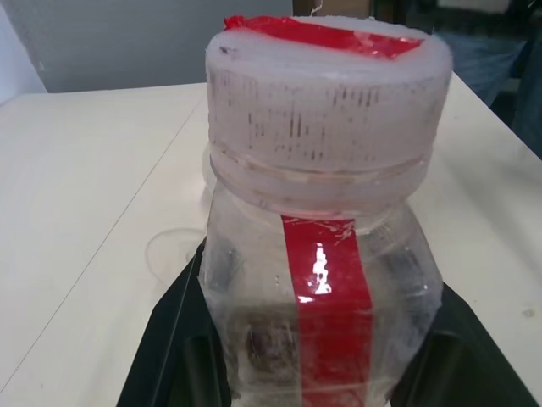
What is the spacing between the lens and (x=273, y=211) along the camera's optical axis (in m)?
0.063

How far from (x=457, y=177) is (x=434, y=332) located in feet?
0.928

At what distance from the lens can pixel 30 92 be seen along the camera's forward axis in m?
0.704

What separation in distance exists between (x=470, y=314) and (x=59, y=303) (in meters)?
0.270

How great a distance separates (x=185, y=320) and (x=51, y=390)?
0.644 feet

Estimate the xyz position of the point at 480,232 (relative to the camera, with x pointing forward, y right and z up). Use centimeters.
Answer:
(25.0, 15.6, -2.2)

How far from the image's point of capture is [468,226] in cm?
25.5

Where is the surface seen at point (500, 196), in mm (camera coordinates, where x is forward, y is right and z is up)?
(278, 191, 6)

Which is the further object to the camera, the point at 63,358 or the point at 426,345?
the point at 63,358

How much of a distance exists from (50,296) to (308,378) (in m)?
0.259

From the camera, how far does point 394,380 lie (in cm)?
6.4

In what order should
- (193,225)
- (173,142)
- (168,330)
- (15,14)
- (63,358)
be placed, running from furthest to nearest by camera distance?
(15,14) > (173,142) > (193,225) > (63,358) > (168,330)

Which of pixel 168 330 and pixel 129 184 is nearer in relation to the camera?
pixel 168 330

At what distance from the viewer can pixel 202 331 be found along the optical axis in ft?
0.194

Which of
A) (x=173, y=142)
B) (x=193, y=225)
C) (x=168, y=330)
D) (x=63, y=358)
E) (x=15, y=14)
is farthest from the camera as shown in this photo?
(x=15, y=14)

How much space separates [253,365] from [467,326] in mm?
41

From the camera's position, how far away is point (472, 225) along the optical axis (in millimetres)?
256

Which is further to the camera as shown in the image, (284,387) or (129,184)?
(129,184)

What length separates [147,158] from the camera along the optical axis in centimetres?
40.2

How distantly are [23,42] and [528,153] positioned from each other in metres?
0.883

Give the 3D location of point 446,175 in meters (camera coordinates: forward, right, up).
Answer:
(0.307, 0.160, 0.026)

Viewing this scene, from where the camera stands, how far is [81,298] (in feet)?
0.803

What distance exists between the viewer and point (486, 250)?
0.775ft
